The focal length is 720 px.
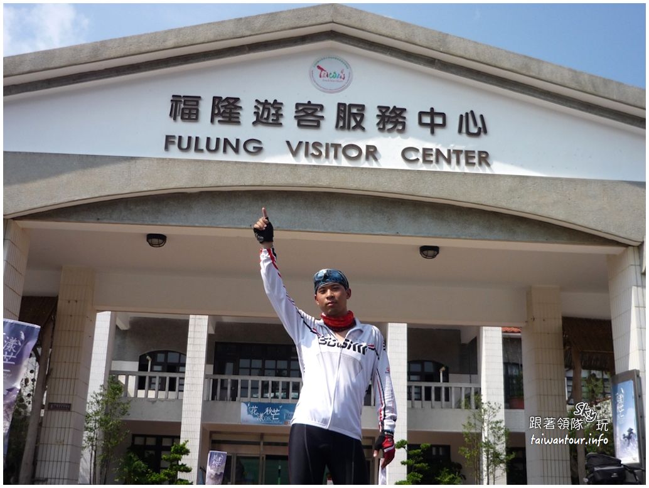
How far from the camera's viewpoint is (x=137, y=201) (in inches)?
285

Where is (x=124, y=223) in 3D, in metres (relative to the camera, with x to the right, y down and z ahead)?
(-1.98, -0.20, 7.17)

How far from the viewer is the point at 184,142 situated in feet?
23.8

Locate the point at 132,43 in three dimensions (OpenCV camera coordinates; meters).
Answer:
(-1.93, -2.01, 7.27)

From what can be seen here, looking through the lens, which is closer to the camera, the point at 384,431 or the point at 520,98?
the point at 384,431

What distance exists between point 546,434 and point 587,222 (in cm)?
357

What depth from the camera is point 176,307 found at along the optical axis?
1003 centimetres

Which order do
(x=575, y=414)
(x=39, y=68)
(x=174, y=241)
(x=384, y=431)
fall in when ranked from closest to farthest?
(x=384, y=431), (x=39, y=68), (x=174, y=241), (x=575, y=414)

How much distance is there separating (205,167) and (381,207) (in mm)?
1796

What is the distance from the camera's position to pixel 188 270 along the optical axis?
387 inches

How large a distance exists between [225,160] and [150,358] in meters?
16.1

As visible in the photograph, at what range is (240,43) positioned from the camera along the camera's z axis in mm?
7414

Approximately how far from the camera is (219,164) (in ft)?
23.4

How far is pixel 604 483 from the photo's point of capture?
5473 mm

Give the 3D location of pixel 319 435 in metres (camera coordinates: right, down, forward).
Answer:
(-0.02, 0.88, 3.32)

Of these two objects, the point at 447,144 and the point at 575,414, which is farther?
the point at 575,414

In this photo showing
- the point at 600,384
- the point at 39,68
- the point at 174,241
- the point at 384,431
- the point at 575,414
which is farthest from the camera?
the point at 600,384

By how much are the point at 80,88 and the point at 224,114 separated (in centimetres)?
149

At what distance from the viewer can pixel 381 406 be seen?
355cm

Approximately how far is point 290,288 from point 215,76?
3.51 meters

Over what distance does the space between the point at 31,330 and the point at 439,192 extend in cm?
395

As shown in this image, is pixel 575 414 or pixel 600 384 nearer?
pixel 575 414

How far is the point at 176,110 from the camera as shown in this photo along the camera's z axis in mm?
7332
